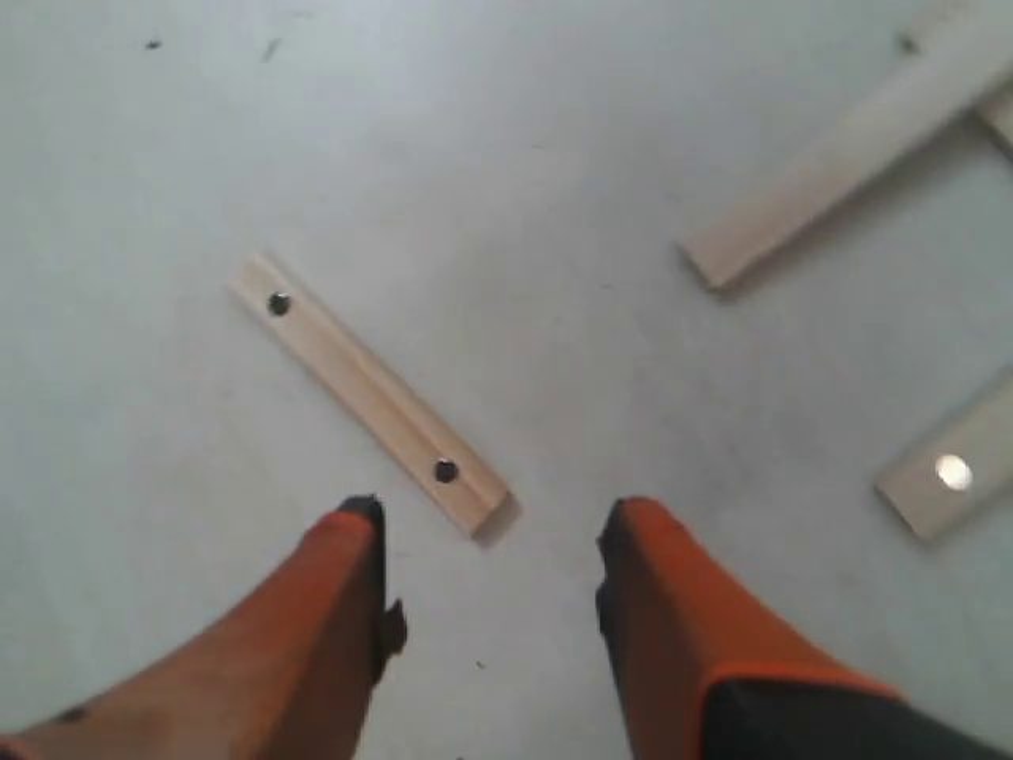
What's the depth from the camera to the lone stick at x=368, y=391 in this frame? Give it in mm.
242 mm

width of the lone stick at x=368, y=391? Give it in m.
0.018 m

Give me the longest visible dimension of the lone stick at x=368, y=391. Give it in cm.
11.7 cm

